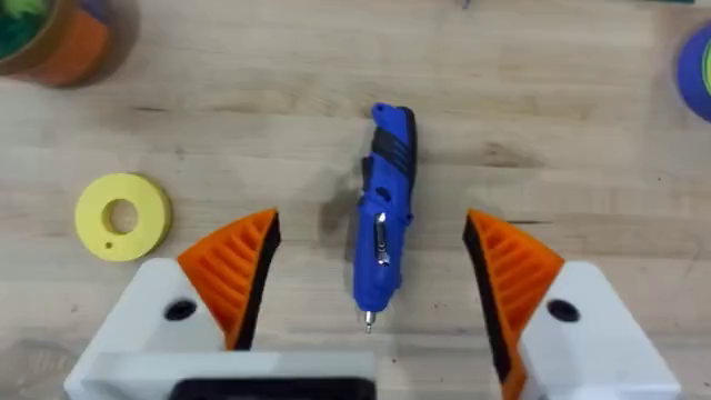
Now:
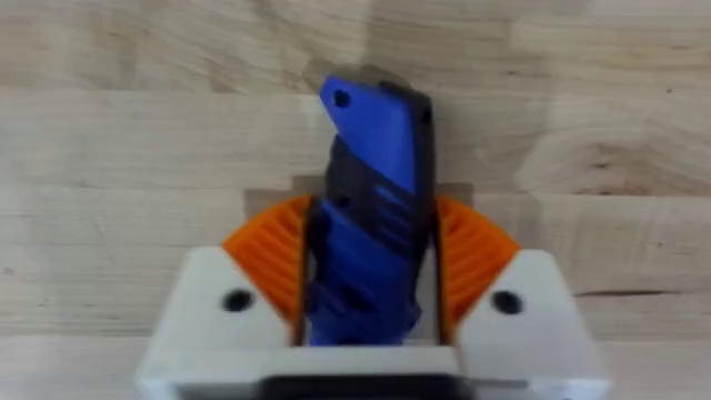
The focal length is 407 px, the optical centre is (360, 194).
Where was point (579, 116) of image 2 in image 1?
[477, 129]
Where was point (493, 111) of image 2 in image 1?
[439, 126]
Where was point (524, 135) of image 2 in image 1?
[454, 137]
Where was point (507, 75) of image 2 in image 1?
[443, 111]
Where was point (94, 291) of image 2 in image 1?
[245, 214]
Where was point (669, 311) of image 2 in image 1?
[545, 234]
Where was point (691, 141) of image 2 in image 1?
[531, 142]
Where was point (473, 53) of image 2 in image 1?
[428, 102]
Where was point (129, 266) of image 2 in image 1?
[265, 199]
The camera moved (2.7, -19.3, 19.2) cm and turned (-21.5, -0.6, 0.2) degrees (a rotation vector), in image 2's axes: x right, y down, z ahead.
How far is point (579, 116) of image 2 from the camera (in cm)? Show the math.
Same point in image 1: (477, 129)
Lens distortion: small
With the camera's turn undone = (477, 129) rotated by (21.5, 0.6, -0.2) degrees = (499, -48)
Disparity in y = -48 - 116 = -164 px
Pixels from centre = -48 - 194 = -242 px
Depth = (focal length * move down - pixels from centre * move ahead) / disparity = (407 * (-19.3) - (-242) * 19.2) / (-164) = (-7855.1 - (-4646.4)) / (-164) = -3208.7 / (-164) = 19.6 cm
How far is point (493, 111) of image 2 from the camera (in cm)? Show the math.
Same point in image 1: (439, 126)
Lens distortion: small
With the camera's turn undone = (439, 126) rotated by (21.5, 0.6, -0.2) degrees = (455, -51)
Disparity in y = -51 - 111 = -162 px
Pixels from centre = -51 - 194 = -245 px
Depth = (focal length * move down - pixels from centre * move ahead) / disparity = (407 * (-19.3) - (-245) * 19.2) / (-162) = (-7855.1 - (-4704)) / (-162) = -3151.1 / (-162) = 19.5 cm
